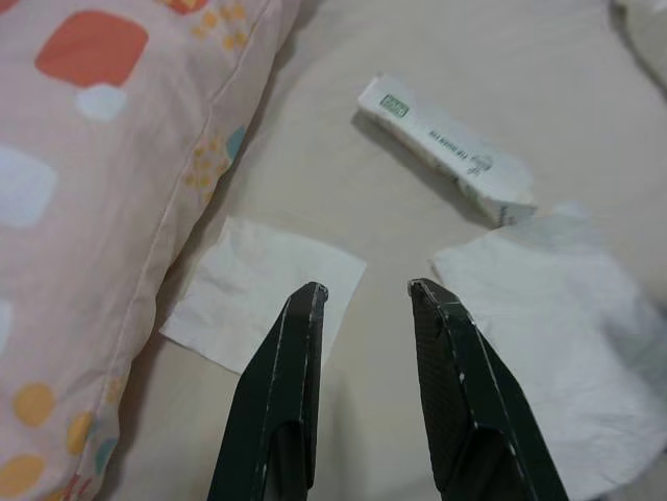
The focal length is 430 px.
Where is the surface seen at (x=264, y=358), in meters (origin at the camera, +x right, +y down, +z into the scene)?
(-0.013, 0.019, 0.078)

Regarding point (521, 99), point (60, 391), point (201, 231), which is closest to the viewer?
point (60, 391)

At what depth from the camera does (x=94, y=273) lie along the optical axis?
0.203m

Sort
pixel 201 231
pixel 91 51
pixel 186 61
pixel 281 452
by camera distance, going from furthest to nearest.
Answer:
pixel 201 231
pixel 186 61
pixel 91 51
pixel 281 452

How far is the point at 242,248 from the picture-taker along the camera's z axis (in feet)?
0.965

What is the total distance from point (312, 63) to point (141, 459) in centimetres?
34.0

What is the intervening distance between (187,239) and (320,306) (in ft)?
0.661

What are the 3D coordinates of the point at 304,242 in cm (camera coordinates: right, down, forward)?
(-2.3, -0.5, 29.3)

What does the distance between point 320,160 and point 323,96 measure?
7.4 cm

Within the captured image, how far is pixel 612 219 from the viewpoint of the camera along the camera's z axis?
273 mm

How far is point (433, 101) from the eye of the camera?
35.4cm

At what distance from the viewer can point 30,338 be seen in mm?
182

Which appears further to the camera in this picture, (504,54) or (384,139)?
(504,54)

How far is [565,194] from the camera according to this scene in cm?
28.9

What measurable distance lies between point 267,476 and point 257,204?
0.874 feet

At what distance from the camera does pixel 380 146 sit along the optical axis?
13.08 inches

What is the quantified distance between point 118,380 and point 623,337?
26.2cm

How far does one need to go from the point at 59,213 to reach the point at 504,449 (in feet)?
0.698

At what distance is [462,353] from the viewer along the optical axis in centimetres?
7.8

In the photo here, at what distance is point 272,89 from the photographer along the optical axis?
0.380 meters

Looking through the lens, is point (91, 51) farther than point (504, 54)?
No

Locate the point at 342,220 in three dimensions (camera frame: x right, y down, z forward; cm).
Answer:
(0.3, -2.1, 30.0)

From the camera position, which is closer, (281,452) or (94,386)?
(281,452)
